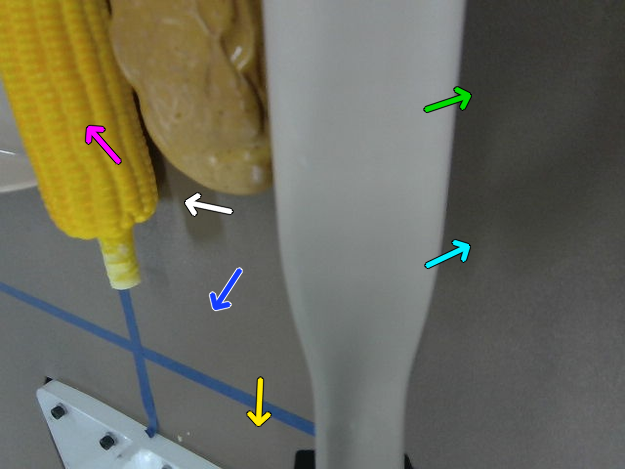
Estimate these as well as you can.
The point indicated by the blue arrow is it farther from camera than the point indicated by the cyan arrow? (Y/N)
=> Y.
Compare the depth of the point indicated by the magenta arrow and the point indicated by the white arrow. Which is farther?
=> Farther: the point indicated by the white arrow
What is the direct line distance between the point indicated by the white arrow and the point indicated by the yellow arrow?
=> Estimated: 13.9 cm.
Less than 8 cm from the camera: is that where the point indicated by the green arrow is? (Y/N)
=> N.
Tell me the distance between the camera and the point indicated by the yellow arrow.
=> I'd estimate 26.9 cm.
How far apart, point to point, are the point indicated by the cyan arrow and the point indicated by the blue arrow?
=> roughly 14.2 cm
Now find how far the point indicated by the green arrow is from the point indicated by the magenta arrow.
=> Roughly 14.4 cm in a straight line.
